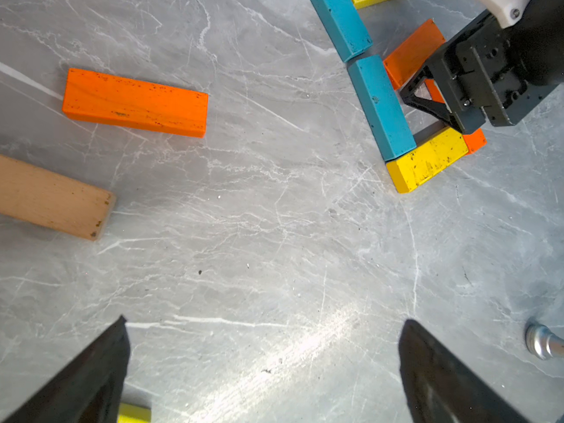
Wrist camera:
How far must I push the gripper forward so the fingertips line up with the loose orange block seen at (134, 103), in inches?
5.2 inches
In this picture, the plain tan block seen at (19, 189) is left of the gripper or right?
left
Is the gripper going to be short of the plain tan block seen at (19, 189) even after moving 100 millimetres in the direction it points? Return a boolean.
false
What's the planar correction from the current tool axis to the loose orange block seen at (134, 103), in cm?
8.9 centimetres left, then 3.8 centimetres up
